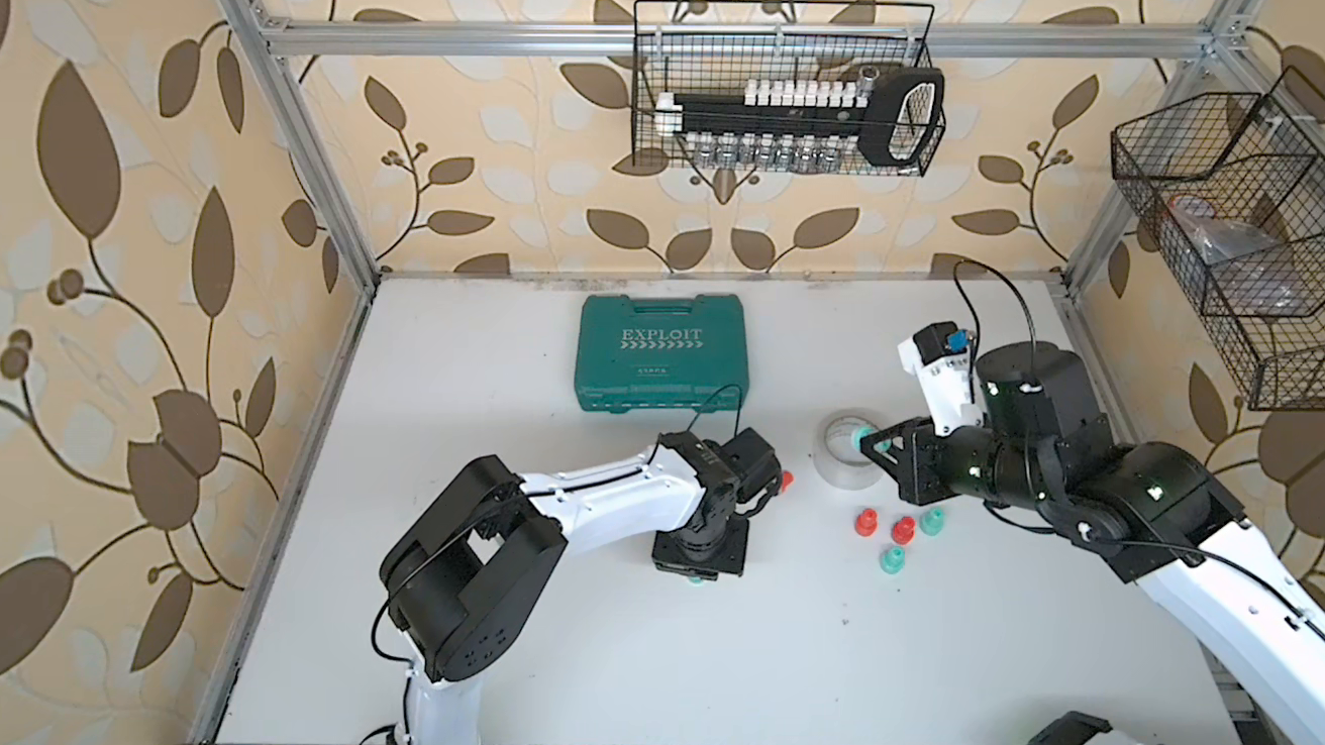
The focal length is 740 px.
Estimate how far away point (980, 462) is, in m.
0.58
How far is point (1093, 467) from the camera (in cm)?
51.5
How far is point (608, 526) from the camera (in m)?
0.56
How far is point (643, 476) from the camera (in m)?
0.60
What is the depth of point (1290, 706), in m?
0.43
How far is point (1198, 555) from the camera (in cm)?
44.3
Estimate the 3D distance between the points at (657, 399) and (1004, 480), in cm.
55.3
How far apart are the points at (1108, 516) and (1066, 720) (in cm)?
34.4
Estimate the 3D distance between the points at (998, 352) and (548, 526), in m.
0.35
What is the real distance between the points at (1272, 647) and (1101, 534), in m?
0.10
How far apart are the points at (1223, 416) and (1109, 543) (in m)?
0.64
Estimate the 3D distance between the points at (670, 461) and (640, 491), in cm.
5.9
